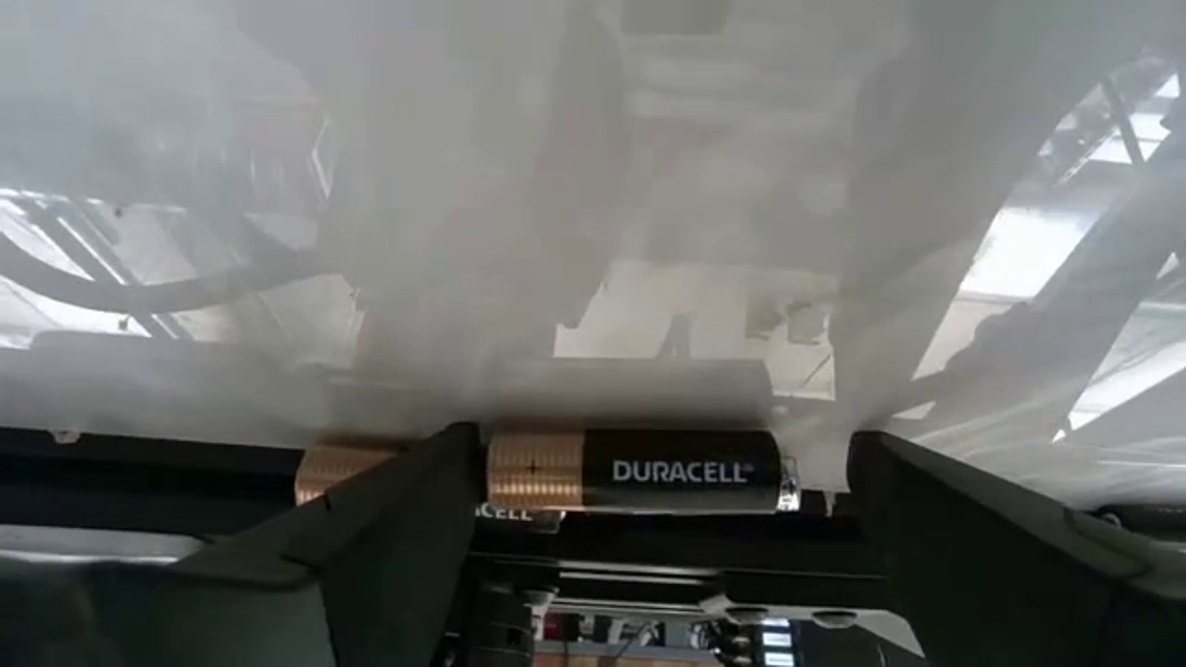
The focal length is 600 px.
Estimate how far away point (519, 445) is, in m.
0.10
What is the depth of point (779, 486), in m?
0.10
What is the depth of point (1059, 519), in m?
0.07
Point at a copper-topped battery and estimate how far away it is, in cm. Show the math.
Pixel: (532, 460)
Edges: (488, 469), (580, 469)
Span in the image = 580 - 488 = 92 px
True span ≈ 1.5 cm
Depth = focal length * true span / span in the image = 600 * 1.5 / 92 = 9.8 cm
